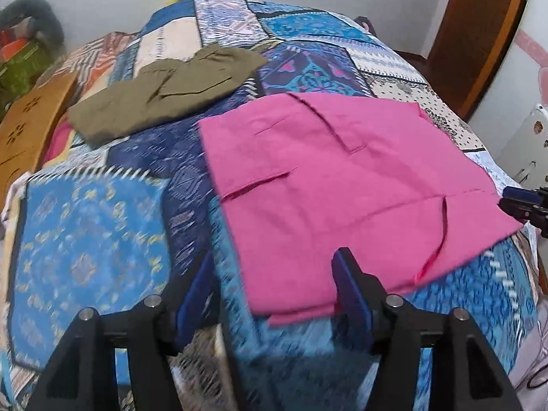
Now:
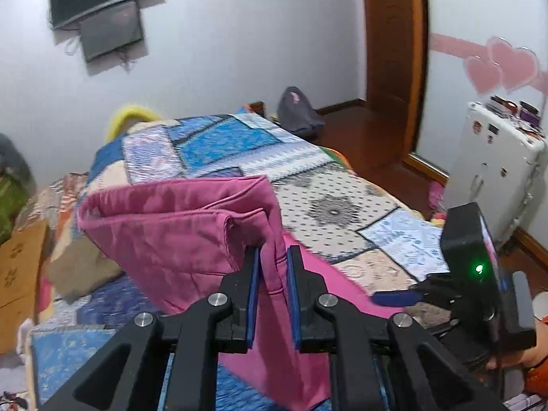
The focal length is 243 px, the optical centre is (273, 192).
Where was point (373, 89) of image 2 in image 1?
[439, 52]
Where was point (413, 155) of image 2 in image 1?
hidden
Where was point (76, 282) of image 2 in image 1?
[110, 123]
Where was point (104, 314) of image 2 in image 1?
[153, 157]
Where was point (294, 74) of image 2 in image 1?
[369, 7]
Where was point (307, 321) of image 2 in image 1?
on the gripper
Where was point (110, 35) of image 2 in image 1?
out of view
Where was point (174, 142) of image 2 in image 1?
[256, 14]
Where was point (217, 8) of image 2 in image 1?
out of view
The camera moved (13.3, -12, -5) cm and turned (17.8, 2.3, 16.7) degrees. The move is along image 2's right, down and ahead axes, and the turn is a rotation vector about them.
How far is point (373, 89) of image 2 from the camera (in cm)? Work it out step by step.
Match in image 1: (439, 52)
Lens distortion: too large to triangulate
Depth by eye ~ 206.4 cm
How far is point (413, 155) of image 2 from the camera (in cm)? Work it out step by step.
Match in image 1: hidden, so can't triangulate
Depth by eye ~ 132.9 cm
